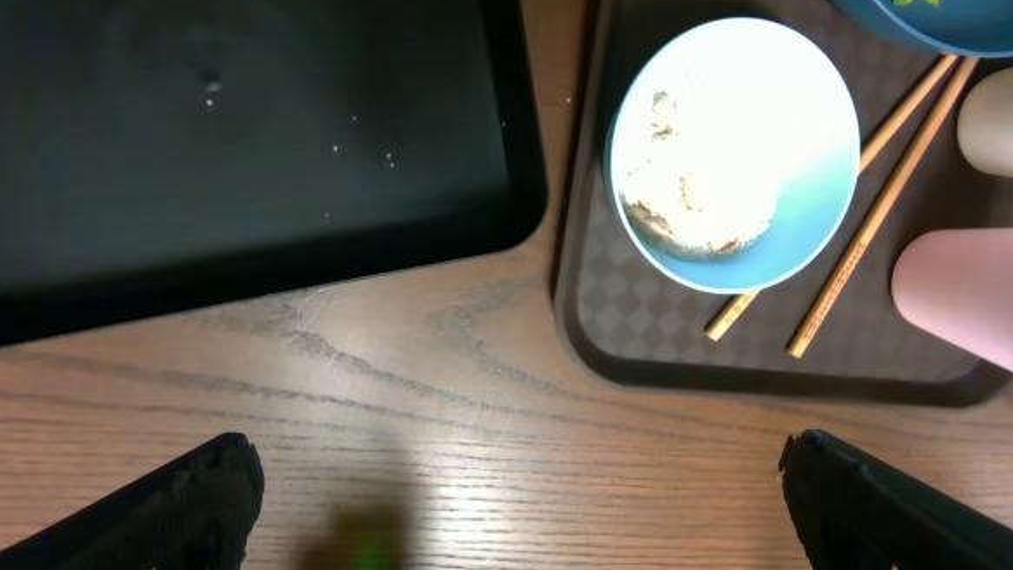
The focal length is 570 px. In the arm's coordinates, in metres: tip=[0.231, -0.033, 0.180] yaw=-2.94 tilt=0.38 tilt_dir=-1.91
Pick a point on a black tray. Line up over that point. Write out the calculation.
Black tray: at (157, 202)
Spot straight below the gripper: (440, 278)
Gap right in the picture: about -0.125 m
Gap up in the picture: about 0.038 m
Picture right, in the arm's axes = (cos(yaw), sin(yaw)) = (cos(-2.94), sin(-2.94)) = (-0.980, -0.200)
Picture up, in the arm's axes = (-sin(yaw), cos(yaw)) = (0.200, -0.980)
Move = gap right * picture right + gap up * picture up = -0.125 * (-0.980, -0.200) + 0.038 * (0.200, -0.980) = (0.130, -0.012) m
New position = tip + move = (0.231, -0.033) + (0.130, -0.012) = (0.361, -0.045) m
Length of the move = sqrt(0.130^2 + (-0.012)^2) = 0.131 m
Lined up before the move (within 0.02 m)? 0.131 >= 0.02, so no
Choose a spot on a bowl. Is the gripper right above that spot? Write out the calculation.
Bowl: at (775, 119)
Spot straight below the gripper: (440, 278)
Gap right in the picture: about 0.162 m
Gap up in the picture: about 0.079 m
Picture right, in the arm's axes = (cos(yaw), sin(yaw)) = (cos(-2.94), sin(-2.94)) = (-0.980, -0.200)
Picture up, in the arm's axes = (-sin(yaw), cos(yaw)) = (0.200, -0.980)
Move = gap right * picture right + gap up * picture up = 0.162 * (-0.980, -0.200) + 0.079 * (0.200, -0.980) = (-0.143, -0.110) m
New position = tip + move = (0.231, -0.033) + (-0.143, -0.110) = (0.088, -0.143) m
Length of the move = sqrt((-0.143)^2 + (-0.110)^2) = 0.180 m
Lined up (within 0.02 m)? 0.180 >= 0.02, so no
